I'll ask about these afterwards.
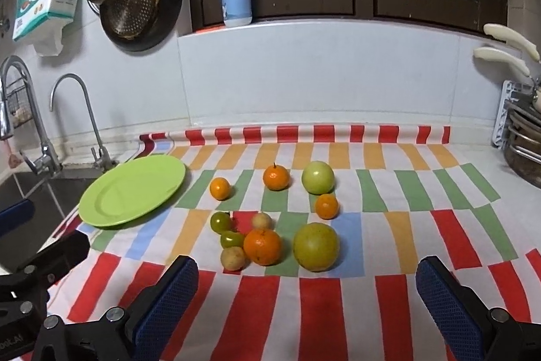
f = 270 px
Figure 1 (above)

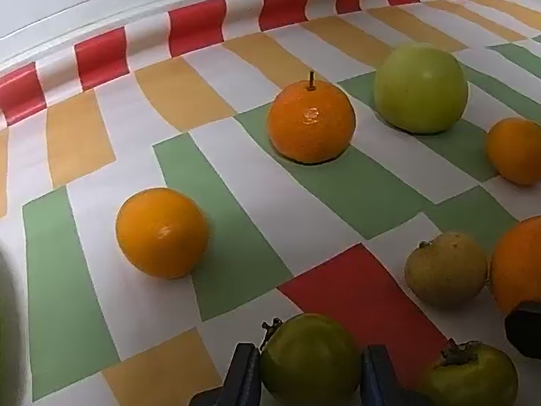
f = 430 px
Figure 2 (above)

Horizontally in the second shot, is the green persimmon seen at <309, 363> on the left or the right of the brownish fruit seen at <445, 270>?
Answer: Left
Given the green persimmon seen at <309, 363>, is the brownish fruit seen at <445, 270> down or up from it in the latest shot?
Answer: Up
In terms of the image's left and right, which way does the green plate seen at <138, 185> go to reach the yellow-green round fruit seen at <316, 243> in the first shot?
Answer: Right
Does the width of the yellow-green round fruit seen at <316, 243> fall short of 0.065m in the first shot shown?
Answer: Yes
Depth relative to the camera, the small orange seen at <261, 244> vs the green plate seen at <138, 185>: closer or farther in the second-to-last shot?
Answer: Closer
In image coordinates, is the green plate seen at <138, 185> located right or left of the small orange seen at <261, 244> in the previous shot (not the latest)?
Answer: Left
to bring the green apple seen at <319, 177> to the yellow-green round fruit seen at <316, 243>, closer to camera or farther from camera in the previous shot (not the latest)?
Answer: Closer
